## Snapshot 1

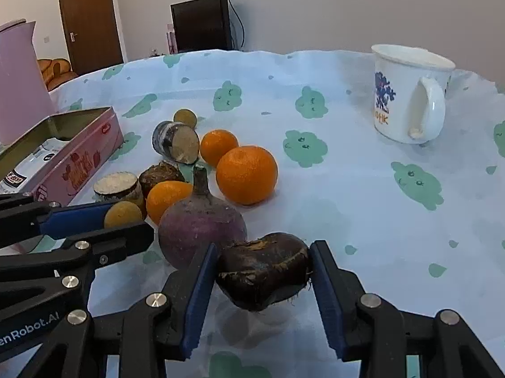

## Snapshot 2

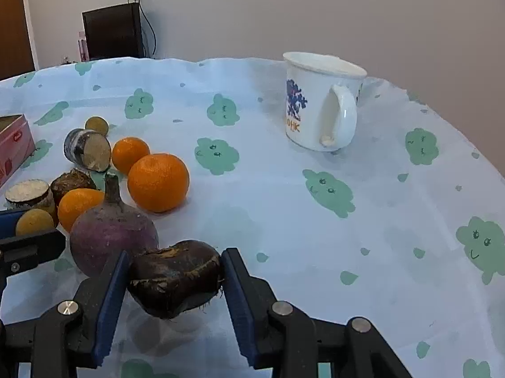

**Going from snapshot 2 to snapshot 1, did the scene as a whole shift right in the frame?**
yes

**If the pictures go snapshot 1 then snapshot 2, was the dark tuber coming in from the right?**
yes

